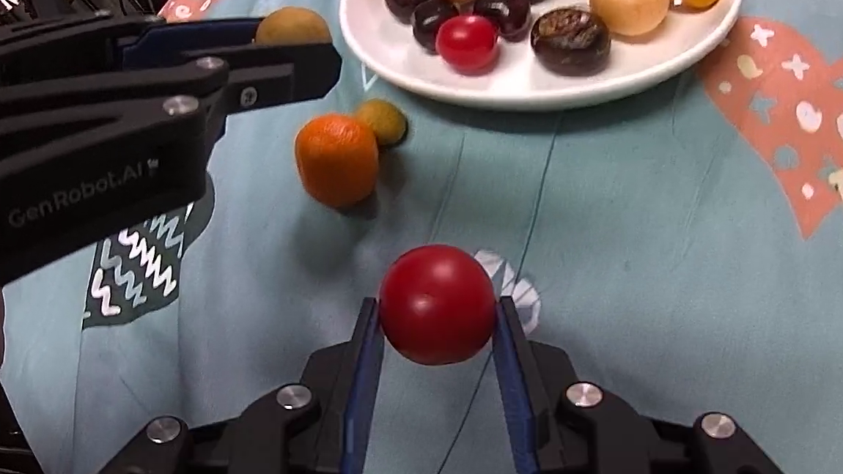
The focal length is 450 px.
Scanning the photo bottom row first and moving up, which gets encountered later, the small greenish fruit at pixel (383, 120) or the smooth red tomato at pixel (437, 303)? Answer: the small greenish fruit
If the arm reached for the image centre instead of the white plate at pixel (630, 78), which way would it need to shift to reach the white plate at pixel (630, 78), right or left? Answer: right
